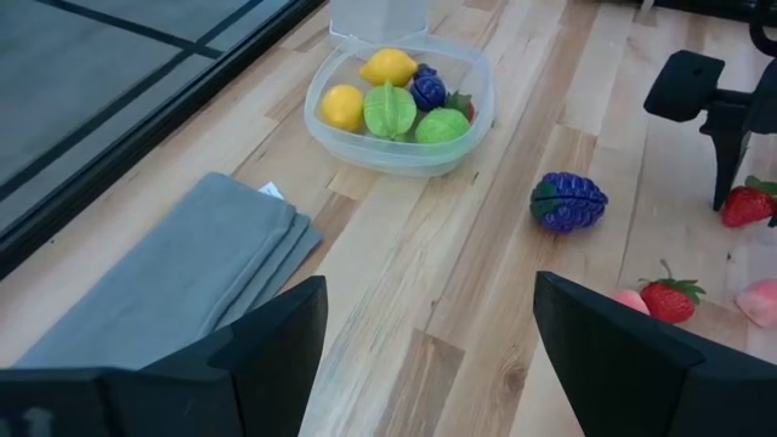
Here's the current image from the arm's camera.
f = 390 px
Q1. Compared with the right side of the image, does the left side show more or less of the red strawberry at 670,295?
A1. less

Q2. If the small pink fruit at 756,299 were pushed to the left in the image, would it end up nearer the photo's centre?
A2. yes

